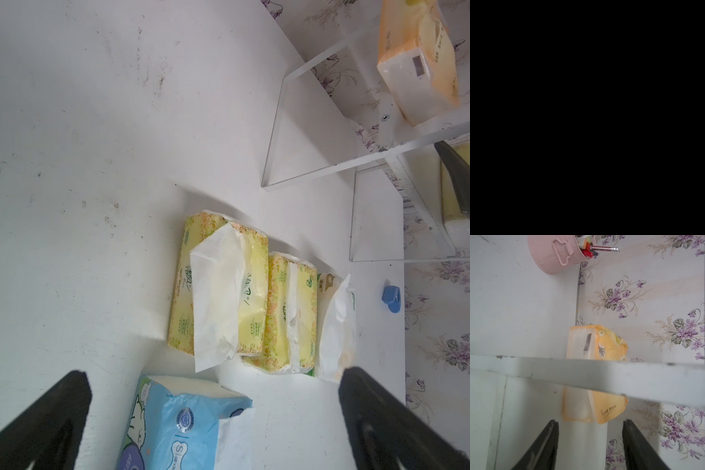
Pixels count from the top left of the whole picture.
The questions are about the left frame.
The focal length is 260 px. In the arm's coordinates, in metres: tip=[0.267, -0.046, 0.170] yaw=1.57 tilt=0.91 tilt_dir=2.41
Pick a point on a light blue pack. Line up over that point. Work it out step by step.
Light blue pack: pixel (180, 422)
Spot straight below the gripper: (89, 323)
Gap right in the picture ≈ 0.054 m
Gap up in the picture ≈ -0.067 m
Picture right, in the arm's axes = (cos(yaw), sin(yaw)) = (cos(1.57), sin(1.57)) = (0.001, 1.000)
Picture up, in the arm's axes = (-sin(yaw), cos(yaw)) = (-1.000, 0.001)
Move = gap right × picture right + gap up × picture up = 0.054 × (0.001, 1.000) + (-0.067) × (-1.000, 0.001) = (0.067, 0.054) m
Target = tip + move = (0.267, -0.046) + (0.067, 0.054) = (0.334, 0.008) m
Distance to move = √(0.067² + 0.054²) = 0.086 m
Lined up to begin with (within 0.02 m)? 0.086 ≥ 0.02, so no
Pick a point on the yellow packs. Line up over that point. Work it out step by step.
Yellow packs: pixel (256, 293)
Spot straight below the gripper: (89, 323)
Gap right in the picture ≈ 0.152 m
Gap up in the picture ≈ 0.018 m
Picture right, in the arm's axes = (cos(yaw), sin(yaw)) = (cos(1.57), sin(1.57)) = (0.001, 1.000)
Picture up, in the arm's axes = (-sin(yaw), cos(yaw)) = (-1.000, 0.001)
Move = gap right × picture right + gap up × picture up = 0.152 × (0.001, 1.000) + 0.018 × (-1.000, 0.001) = (-0.018, 0.152) m
Target = tip + move = (0.267, -0.046) + (-0.018, 0.152) = (0.249, 0.106) m
Distance to move = √((-0.018)² + 0.152²) = 0.153 m
Lined up to begin with (within 0.02 m)? 0.153 ≥ 0.02, so no
